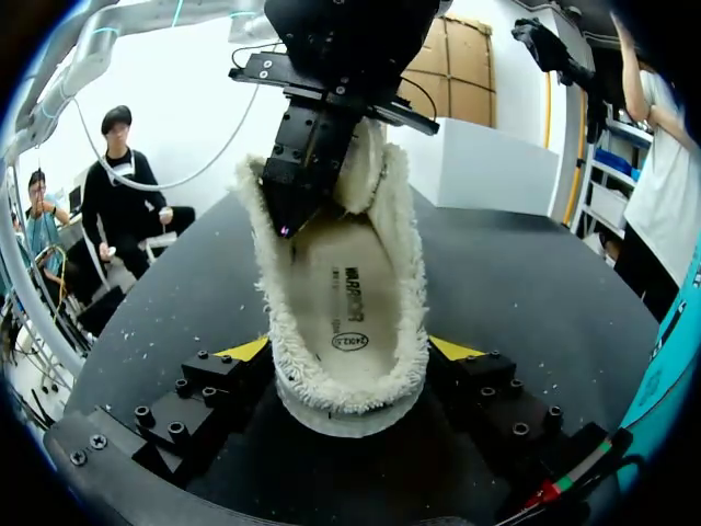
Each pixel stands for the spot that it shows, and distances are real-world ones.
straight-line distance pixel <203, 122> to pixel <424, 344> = 179.4 centimetres
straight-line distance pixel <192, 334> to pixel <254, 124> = 153.1 centimetres
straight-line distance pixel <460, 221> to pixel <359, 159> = 21.8 centimetres
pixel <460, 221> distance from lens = 29.5 centimetres
